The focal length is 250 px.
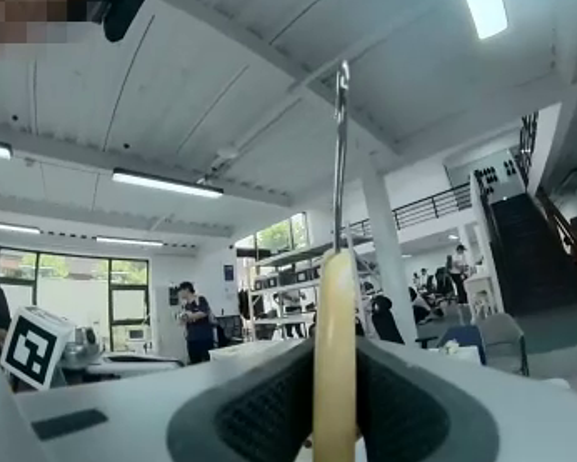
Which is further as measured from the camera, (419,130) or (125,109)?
(419,130)

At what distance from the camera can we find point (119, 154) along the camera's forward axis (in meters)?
2.478

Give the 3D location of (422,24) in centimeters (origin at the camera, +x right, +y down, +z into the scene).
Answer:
(84.9, -141.4, 123.3)

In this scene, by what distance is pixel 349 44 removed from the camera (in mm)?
1460

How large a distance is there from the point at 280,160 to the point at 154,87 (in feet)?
5.298

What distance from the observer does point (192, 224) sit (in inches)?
188.72

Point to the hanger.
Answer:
(331,429)

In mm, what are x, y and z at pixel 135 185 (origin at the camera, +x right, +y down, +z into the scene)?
(-2034, -567, 3170)

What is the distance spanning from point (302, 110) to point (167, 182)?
4.955 ft

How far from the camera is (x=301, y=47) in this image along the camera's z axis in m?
1.503

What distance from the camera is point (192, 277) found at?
563.0 cm

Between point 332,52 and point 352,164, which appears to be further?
point 352,164

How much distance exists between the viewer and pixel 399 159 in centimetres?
268.9

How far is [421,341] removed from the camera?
2.194 metres

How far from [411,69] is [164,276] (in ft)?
18.460

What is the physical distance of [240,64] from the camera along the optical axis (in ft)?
5.288

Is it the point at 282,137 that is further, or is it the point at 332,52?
the point at 282,137

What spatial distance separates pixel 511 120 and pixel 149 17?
10.221 feet
